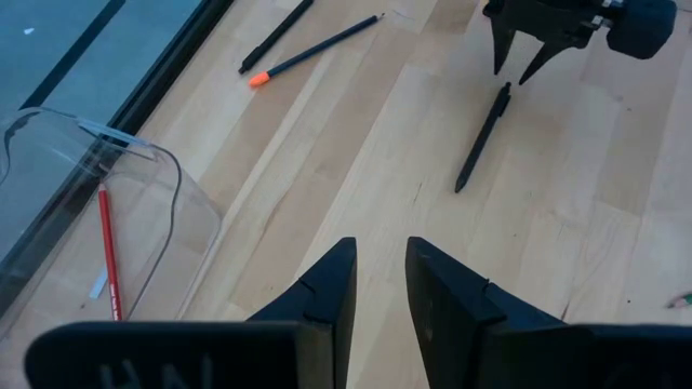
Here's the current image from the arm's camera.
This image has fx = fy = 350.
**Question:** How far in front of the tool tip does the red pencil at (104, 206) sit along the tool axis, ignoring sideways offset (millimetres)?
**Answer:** 242 mm

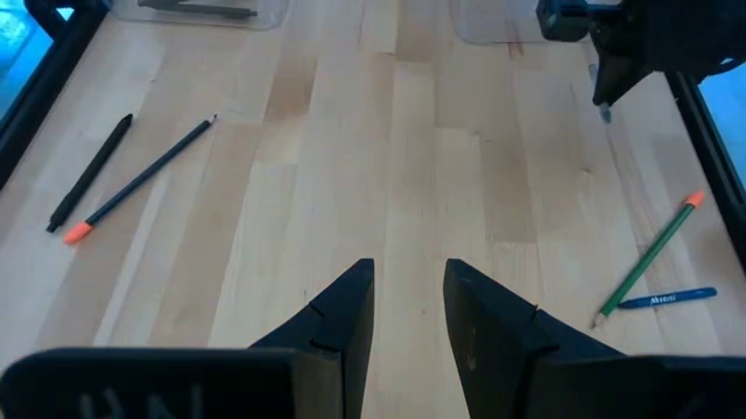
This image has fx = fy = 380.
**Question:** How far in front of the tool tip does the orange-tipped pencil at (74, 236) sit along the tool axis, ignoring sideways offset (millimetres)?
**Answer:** 219 mm

